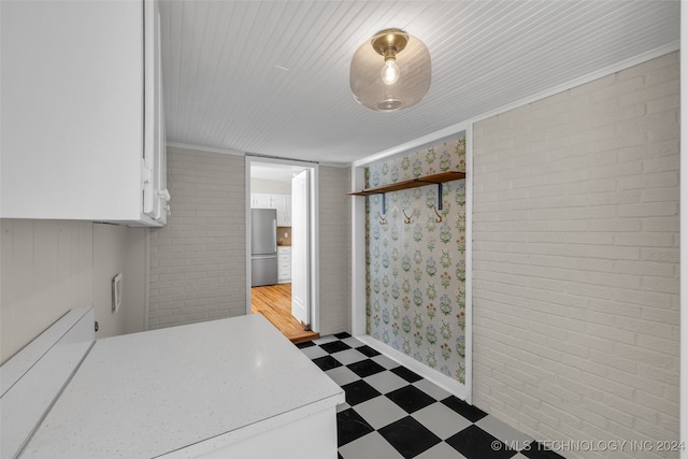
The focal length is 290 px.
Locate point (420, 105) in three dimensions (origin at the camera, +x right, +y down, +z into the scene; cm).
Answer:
(53, -85, 200)

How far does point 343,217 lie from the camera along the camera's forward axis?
12.5ft

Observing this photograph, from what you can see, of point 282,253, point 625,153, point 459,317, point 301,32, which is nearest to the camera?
point 301,32

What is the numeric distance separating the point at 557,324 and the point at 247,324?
5.86ft

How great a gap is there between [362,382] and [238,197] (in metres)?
2.23

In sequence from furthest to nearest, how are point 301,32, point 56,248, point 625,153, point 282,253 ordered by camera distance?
point 282,253 → point 625,153 → point 301,32 → point 56,248

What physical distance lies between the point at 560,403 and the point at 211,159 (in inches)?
136

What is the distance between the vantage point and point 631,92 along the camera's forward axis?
1467 mm

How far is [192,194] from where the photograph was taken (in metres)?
2.95

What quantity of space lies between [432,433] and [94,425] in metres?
1.94

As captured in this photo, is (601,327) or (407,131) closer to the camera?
(601,327)

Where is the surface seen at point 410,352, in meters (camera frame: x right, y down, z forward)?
(0.68, 1.25, 2.98)

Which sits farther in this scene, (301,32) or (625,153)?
(625,153)

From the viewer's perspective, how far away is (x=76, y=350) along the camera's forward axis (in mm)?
1048

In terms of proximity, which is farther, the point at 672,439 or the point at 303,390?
the point at 672,439

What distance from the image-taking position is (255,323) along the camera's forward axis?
5.10ft

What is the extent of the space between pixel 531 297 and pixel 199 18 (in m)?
2.28

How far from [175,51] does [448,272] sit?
243 cm

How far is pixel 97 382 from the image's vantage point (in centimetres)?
96

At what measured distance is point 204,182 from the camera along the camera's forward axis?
3.01m

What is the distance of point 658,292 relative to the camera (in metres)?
1.39

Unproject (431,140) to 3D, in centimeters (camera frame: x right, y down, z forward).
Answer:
(77, -79, 257)

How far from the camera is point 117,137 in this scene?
0.60m
